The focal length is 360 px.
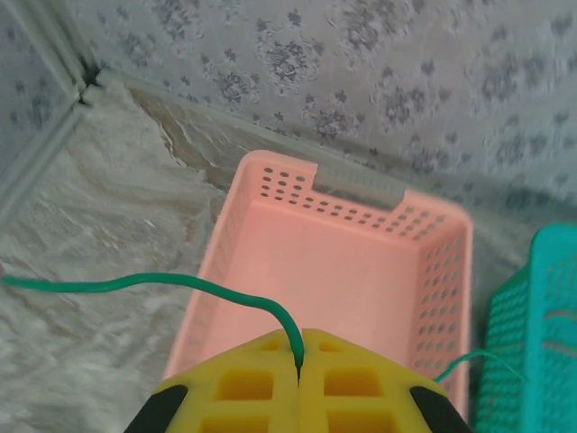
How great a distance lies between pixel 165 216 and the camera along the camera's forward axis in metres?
0.361

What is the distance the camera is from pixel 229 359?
7.4cm

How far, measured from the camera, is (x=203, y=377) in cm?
6.7

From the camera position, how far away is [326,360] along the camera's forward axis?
7.4 cm

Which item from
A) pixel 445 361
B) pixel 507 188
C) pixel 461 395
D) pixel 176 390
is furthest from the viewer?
pixel 507 188

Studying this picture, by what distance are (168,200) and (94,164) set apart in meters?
0.089

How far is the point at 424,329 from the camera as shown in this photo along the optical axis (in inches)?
12.98

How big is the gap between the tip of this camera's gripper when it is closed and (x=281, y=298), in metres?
0.255

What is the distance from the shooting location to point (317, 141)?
0.423 metres

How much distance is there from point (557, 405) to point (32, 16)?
645 millimetres

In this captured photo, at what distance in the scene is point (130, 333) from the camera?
1.042 ft

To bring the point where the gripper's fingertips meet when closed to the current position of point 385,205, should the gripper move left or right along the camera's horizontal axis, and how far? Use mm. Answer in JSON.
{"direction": "right", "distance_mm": 83}

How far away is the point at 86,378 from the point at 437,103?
0.390m

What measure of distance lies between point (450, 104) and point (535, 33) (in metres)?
0.082

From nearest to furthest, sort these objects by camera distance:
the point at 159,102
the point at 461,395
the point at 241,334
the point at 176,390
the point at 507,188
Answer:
1. the point at 176,390
2. the point at 461,395
3. the point at 241,334
4. the point at 507,188
5. the point at 159,102

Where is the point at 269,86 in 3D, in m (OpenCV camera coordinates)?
(-0.025, -0.137, 0.369)

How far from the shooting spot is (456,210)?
31.1cm

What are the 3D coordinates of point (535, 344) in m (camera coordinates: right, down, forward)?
(0.176, 0.092, 0.254)

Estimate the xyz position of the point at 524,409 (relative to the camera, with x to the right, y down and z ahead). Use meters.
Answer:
(0.157, 0.131, 0.238)

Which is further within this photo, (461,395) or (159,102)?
(159,102)

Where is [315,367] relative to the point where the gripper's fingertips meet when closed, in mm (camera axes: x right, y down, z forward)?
(3, -5, -22)

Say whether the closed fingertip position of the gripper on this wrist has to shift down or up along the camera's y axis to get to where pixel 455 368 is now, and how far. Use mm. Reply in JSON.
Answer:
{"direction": "down", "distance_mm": 81}

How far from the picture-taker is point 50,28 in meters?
0.367

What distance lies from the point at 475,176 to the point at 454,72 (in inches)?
5.61

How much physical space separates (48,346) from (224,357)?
1.035 feet

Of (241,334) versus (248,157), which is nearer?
(248,157)
